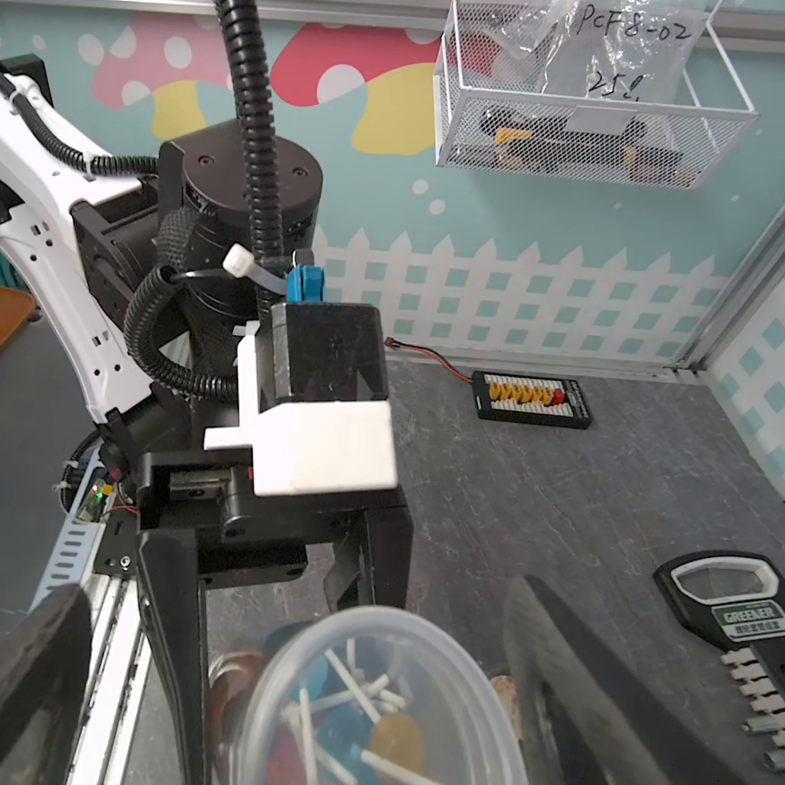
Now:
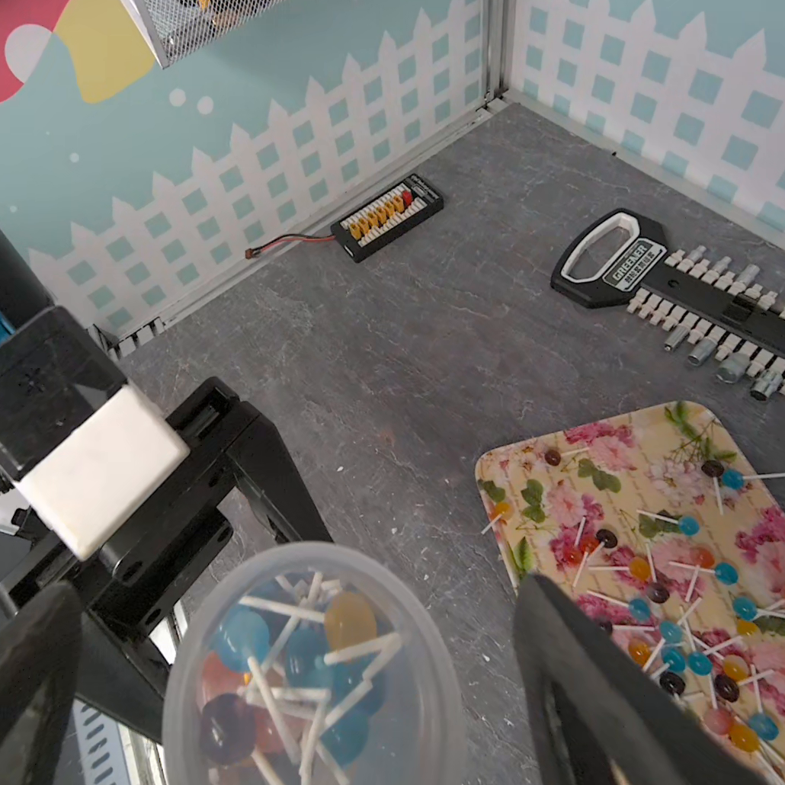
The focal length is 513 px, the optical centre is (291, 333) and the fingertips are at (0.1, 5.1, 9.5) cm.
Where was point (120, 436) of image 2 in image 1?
[363, 433]
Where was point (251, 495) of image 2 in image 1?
[349, 562]
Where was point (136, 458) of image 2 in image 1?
[361, 459]
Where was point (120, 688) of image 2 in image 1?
[181, 611]
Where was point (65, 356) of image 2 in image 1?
[364, 346]
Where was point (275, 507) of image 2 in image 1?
[373, 589]
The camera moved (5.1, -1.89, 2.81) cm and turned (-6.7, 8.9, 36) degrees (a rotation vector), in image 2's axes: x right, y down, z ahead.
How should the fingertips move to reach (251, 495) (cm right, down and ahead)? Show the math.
In image 1: (349, 562)
Lens distortion: small
Corrected for the turn = (349, 562) rotated by (6.7, -8.9, -36) degrees = (372, 444)
Parallax in x = 372 - 251 = 121 px
Pixels from centre = 372 - 291 = 81 px
Depth = (focal length × move right - pixels from centre × move ahead) / parallax = (513 × 5.1 - 81 × 2.81) / 121 = (2616.3 - 227.61) / 121 = 2388.69 / 121 = 19.7 cm
Right of the camera ≈ -1.5 cm
Down from the camera ≈ 5.9 cm
Offset = (right, down, depth) - fingertips = (-1.5, 5.9, 19.7) - (0.1, 5.1, 9.5) = (-1.6, 0.8, 10.2) cm
Between the fingers? no
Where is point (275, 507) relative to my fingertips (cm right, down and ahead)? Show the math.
In image 1: (373, 589)
Lens distortion: small
Corrected for the turn = (373, 589) rotated by (6.7, -8.9, -36) degrees = (403, 449)
Parallax in x = 403 - 275 = 128 px
Pixels from centre = 403 - 291 = 112 px
Depth = (focal length × move right - pixels from centre × move ahead) / parallax = (513 × 5.1 - 112 × 2.81) / 128 = (2616.3 - 314.72) / 128 = 2301.58 / 128 = 18.0 cm
Right of the camera ≈ -0.5 cm
Down from the camera ≈ 5.7 cm
Offset = (right, down, depth) - fingertips = (-0.5, 5.7, 18.0) - (0.1, 5.1, 9.5) = (-0.6, 0.6, 8.5) cm
Between the fingers? no
